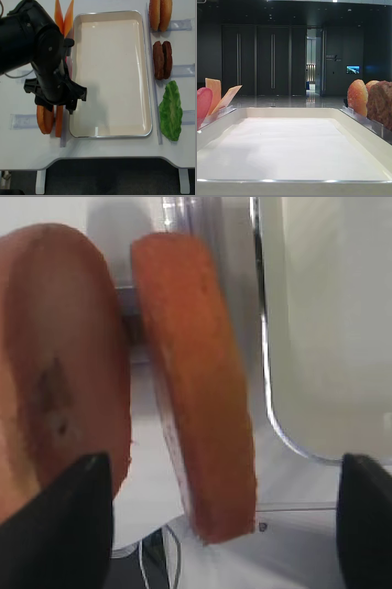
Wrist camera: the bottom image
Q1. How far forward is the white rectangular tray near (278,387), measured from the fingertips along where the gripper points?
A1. 9.7 cm in the pointing direction.

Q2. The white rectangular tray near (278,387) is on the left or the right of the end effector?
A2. Right, that's it.

